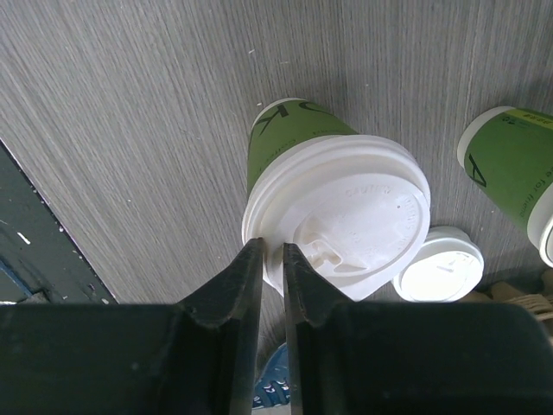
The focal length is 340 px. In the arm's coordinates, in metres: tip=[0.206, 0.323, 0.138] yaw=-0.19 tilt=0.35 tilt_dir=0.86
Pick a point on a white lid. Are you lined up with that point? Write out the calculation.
White lid: at (344, 198)
Going straight down, the gripper lands at: (245, 142)
Offset right in the picture ≈ 0.030 m
Offset up in the picture ≈ 0.023 m (as if seen from straight overhead; perspective puts the point's pixel below the landing spot)
Picture right, in the arm's axes = (cos(yaw), sin(yaw)) = (cos(-0.19), sin(-0.19)) = (0.982, -0.189)
Picture up, in the arm's axes = (-sin(yaw), cos(yaw)) = (0.189, 0.982)
Move = offset right × picture right + offset up × picture up = 0.030 × (0.982, -0.189) + 0.023 × (0.189, 0.982) = (0.034, 0.017) m
Goal = tip + move = (0.206, 0.323) + (0.034, 0.017) = (0.240, 0.340) m
Length of the move = √(0.034² + 0.017²) = 0.038 m
Lined up (within 0.02 m)? 0.038 ≥ 0.02, so no
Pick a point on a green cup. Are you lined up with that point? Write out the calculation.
Green cup: at (505, 147)
Going straight down, the gripper lands at: (245, 142)
Offset right in the picture ≈ 0.177 m
Offset up in the picture ≈ 0.006 m
Picture right, in the arm's axes = (cos(yaw), sin(yaw)) = (cos(-0.19), sin(-0.19)) = (0.982, -0.189)
Picture up, in the arm's axes = (-sin(yaw), cos(yaw)) = (0.189, 0.982)
Move = offset right × picture right + offset up × picture up = 0.177 × (0.982, -0.189) + 0.006 × (0.189, 0.982) = (0.175, -0.028) m
Goal = tip + move = (0.206, 0.323) + (0.175, -0.028) = (0.381, 0.295) m
Length of the move = √(0.175² + (-0.028)²) = 0.177 m
Lined up (within 0.02 m)? 0.177 ≥ 0.02, so no
